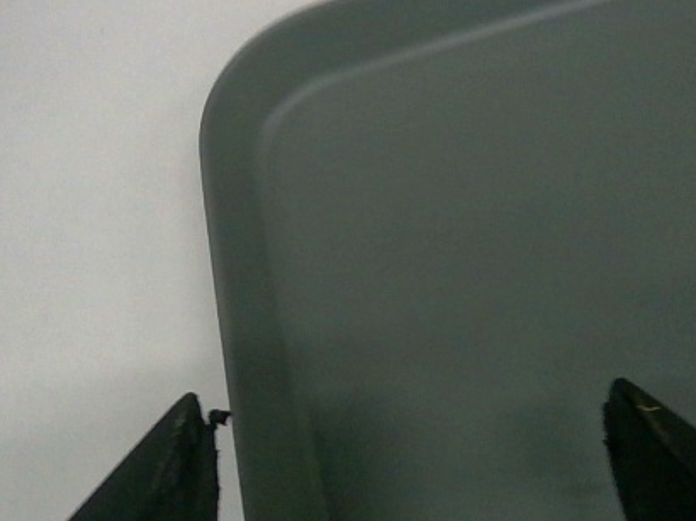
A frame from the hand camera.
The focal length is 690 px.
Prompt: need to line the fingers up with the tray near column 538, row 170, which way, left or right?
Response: right

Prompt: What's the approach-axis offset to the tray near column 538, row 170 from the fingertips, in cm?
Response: 6.8 centimeters

